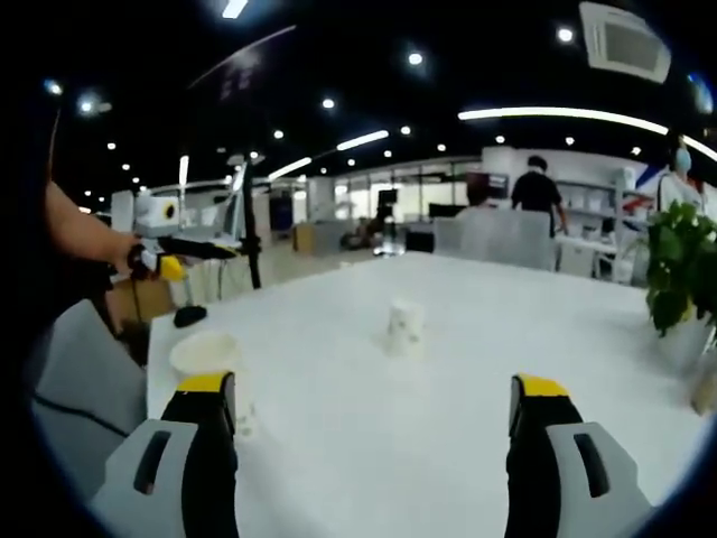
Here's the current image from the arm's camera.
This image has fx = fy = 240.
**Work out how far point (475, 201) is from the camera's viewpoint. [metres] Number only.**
2.692

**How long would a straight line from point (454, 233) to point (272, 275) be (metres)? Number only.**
3.285

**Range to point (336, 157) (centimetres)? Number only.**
568.3

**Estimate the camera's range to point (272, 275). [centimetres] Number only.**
409.8

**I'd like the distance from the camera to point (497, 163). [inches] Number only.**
166.2

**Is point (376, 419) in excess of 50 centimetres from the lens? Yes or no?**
no

